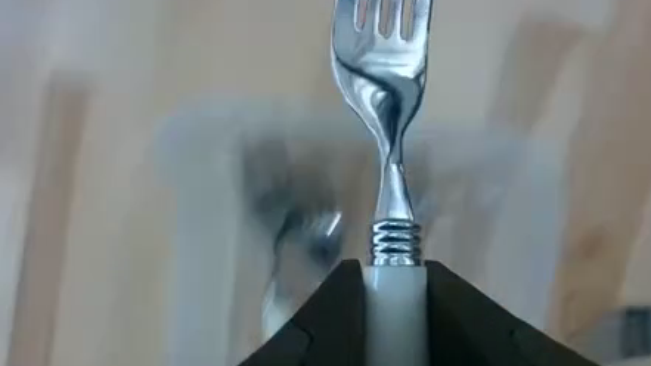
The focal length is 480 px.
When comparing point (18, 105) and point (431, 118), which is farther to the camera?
point (18, 105)

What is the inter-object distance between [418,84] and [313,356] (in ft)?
0.235

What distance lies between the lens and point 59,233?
259mm

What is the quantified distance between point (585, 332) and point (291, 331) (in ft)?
0.731

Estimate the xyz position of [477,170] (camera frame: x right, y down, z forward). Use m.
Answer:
(0.076, -0.006, 0.235)

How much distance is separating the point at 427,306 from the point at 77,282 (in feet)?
0.760

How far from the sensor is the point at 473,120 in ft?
0.764

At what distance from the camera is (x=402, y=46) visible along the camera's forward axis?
0.113 m

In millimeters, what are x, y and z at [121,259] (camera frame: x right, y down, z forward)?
(-108, 40, 256)

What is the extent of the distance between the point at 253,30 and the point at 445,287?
189 mm

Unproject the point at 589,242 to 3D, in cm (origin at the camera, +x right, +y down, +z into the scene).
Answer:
(13.3, 3.0, 23.2)

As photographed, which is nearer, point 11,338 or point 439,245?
point 439,245

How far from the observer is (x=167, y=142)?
24.9 cm

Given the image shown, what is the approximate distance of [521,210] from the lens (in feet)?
0.768

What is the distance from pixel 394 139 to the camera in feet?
0.344

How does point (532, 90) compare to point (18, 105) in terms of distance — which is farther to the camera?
point (18, 105)

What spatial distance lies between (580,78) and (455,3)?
2.79 inches

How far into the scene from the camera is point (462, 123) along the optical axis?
0.766ft

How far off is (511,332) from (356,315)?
0.024 metres

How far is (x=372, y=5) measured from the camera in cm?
11.6

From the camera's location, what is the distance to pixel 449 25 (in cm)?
23.0
